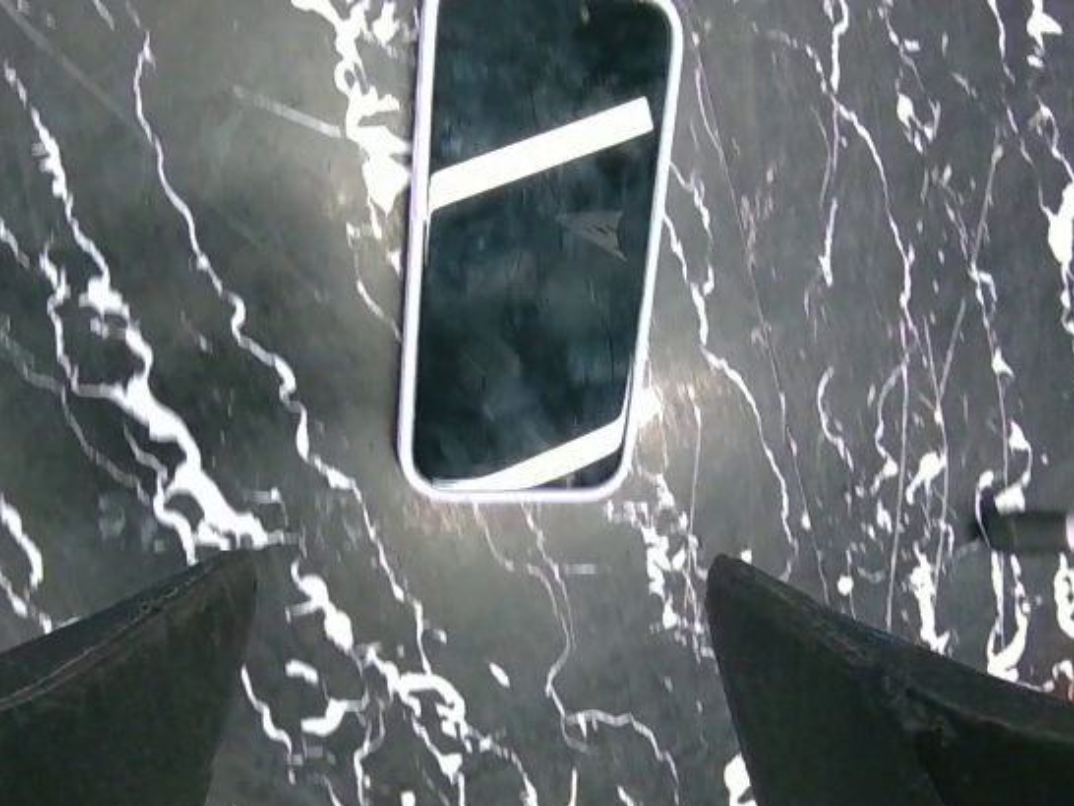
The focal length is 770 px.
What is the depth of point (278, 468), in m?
0.238
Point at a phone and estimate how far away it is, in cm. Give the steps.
Position in the image: (545, 97)
Edge pixels: (409, 241), (655, 255)
Apparent size = √((655 - 409)² + (255 - 241)²) = 246 px
Physical size ≈ 7.5 cm
Depth = focal length · physical size / apparent size = 770 · 7.5 / 246 = 23.5 cm
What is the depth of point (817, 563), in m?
0.297
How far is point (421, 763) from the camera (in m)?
0.281
